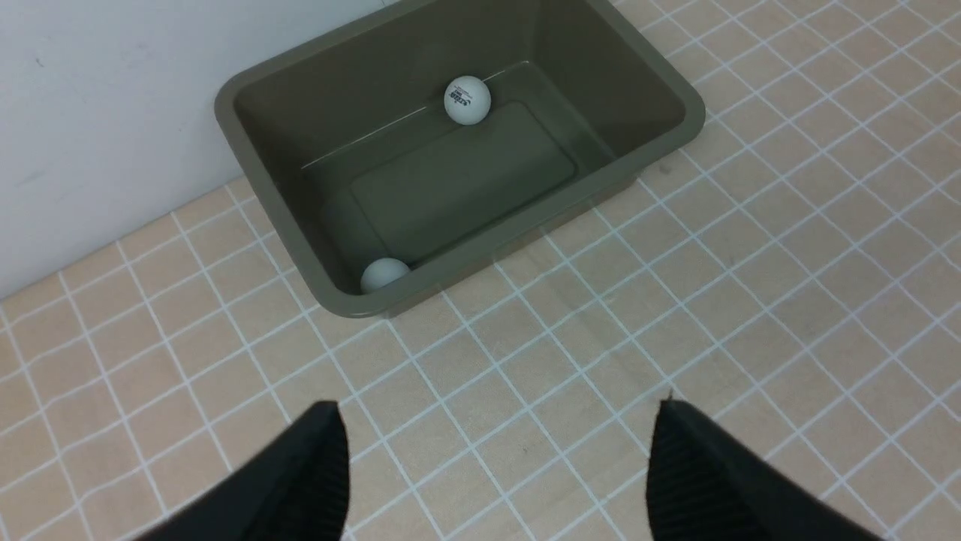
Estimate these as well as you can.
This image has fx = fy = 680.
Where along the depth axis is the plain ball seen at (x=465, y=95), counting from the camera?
567 millimetres
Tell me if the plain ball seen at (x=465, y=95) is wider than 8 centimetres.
no
